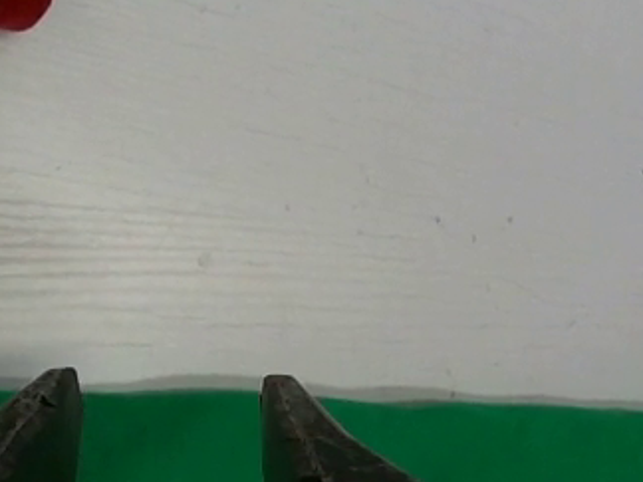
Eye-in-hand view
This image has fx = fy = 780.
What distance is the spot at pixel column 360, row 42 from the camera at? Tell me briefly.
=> From the lens, the spot at pixel column 360, row 42 is about 252 mm away.
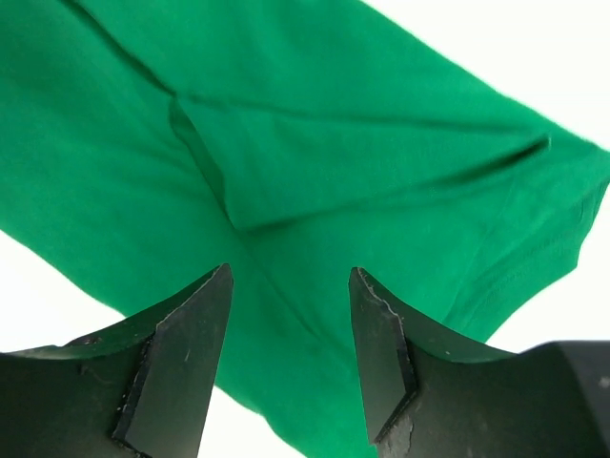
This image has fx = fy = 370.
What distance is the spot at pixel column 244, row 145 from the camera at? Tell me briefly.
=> From the lens, the spot at pixel column 244, row 145 is about 192 mm away.
